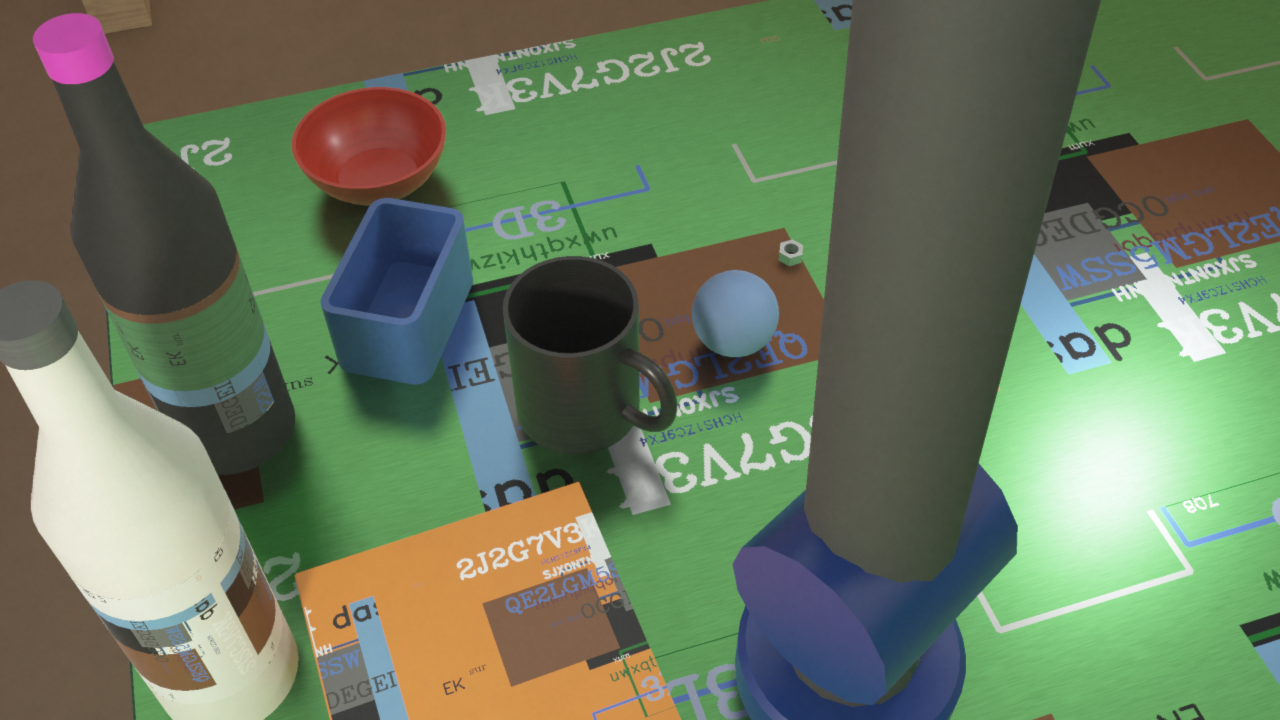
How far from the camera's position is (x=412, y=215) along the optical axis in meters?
0.856

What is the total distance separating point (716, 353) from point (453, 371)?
0.175m

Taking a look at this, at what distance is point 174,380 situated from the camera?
0.713m

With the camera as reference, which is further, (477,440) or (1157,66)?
(1157,66)

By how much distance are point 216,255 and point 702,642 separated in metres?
0.338

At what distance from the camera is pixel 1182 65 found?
103.5cm

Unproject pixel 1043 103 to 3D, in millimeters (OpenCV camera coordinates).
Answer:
(116, -74, 366)

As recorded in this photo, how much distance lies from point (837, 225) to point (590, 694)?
0.331 m

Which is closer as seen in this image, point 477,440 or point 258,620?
point 258,620

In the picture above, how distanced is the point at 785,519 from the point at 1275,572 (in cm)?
34.3

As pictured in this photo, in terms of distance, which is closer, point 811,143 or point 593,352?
point 593,352

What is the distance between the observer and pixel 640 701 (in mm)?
662

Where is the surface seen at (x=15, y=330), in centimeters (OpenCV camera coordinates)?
(-22.9, -1.1, 46.4)

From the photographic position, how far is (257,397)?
75.4 centimetres

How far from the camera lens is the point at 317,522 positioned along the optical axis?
764mm

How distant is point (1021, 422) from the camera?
0.808 m

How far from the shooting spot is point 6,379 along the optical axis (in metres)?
1.729
